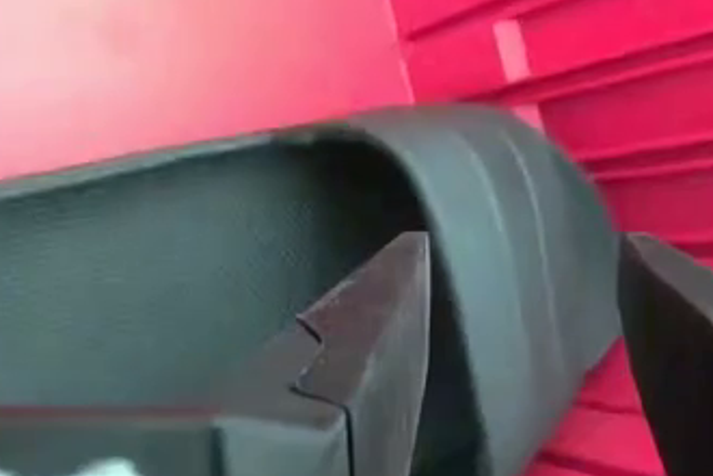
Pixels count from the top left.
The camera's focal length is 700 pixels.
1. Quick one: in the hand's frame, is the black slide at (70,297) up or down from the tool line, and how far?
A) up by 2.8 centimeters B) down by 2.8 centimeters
B
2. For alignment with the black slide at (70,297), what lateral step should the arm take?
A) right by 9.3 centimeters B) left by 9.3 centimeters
B
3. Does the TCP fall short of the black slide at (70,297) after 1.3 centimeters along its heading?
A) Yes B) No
A
